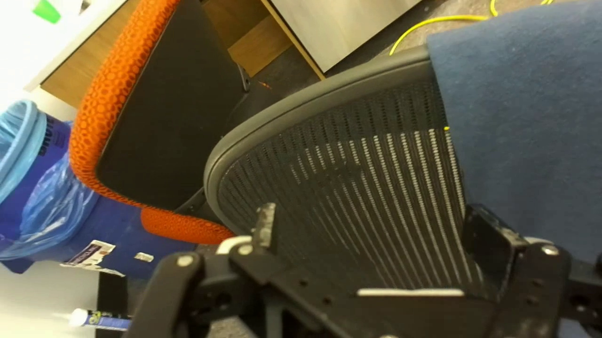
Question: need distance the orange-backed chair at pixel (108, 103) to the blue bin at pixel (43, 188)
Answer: 761 mm

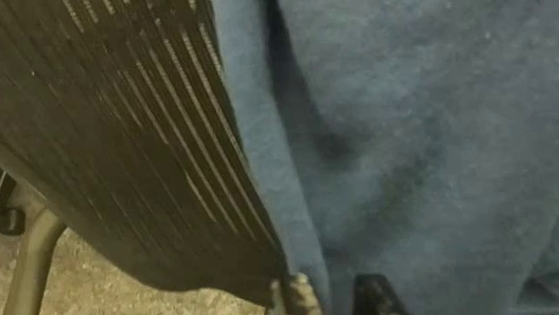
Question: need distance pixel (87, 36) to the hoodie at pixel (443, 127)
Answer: 216 mm

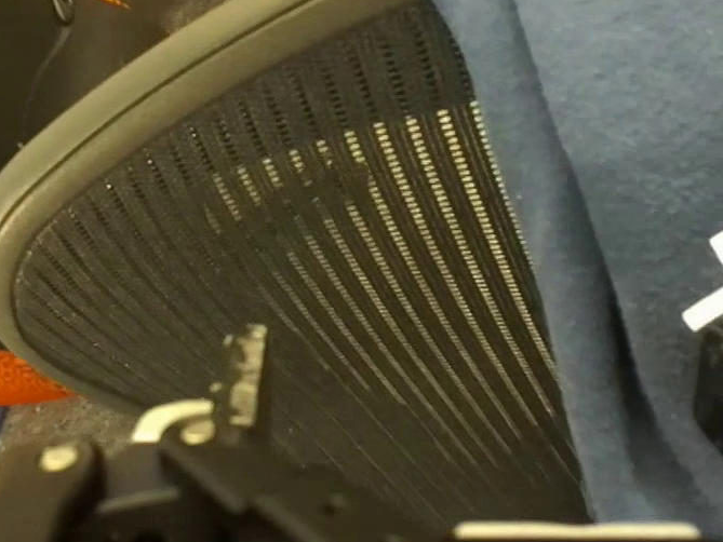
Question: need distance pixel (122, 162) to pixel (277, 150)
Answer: 55 mm

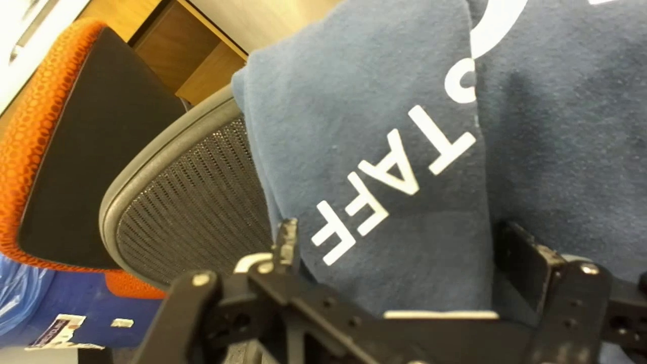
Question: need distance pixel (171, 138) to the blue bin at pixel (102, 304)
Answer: 1338 mm

